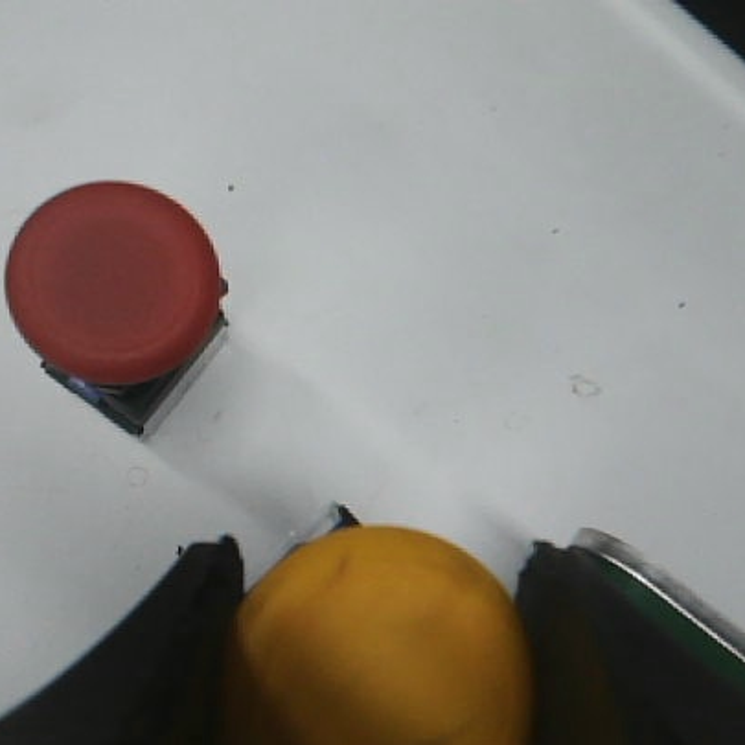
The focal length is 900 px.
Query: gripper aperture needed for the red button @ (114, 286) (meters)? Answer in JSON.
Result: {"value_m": 0.038}
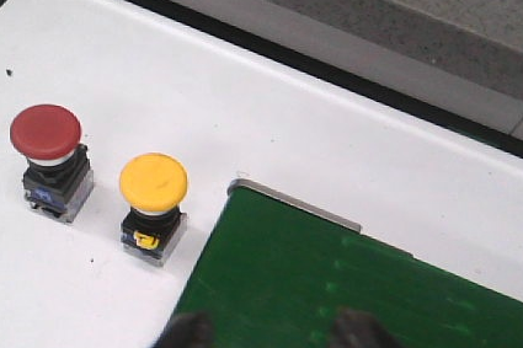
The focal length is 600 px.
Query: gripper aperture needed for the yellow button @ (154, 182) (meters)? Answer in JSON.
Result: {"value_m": 0.036}
